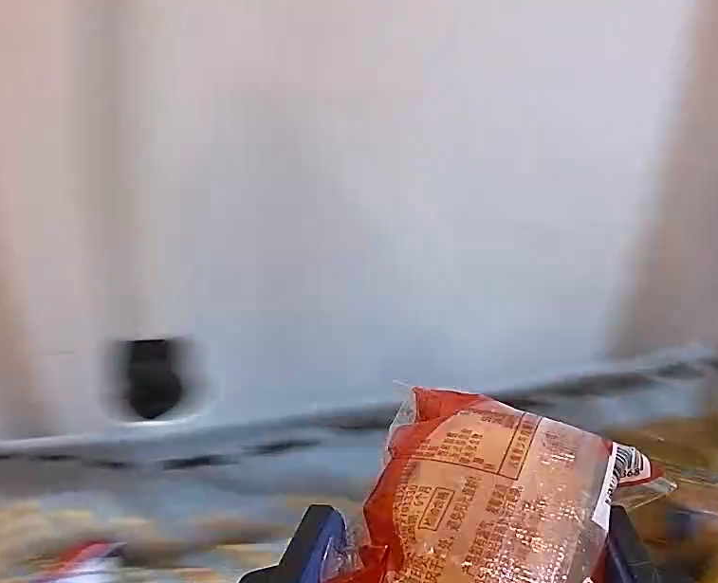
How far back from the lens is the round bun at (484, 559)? 93 mm
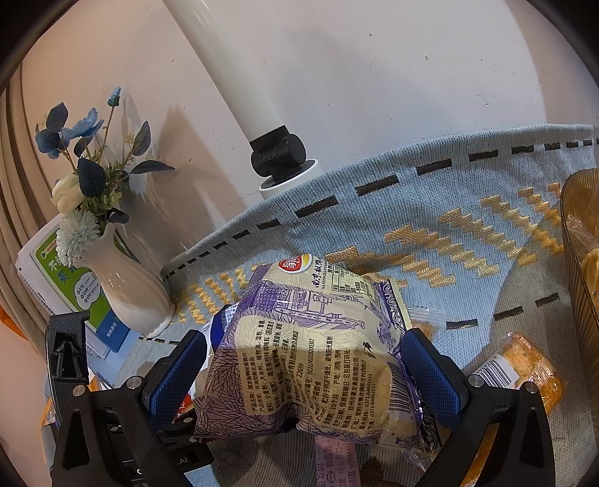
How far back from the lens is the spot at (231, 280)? 205 mm
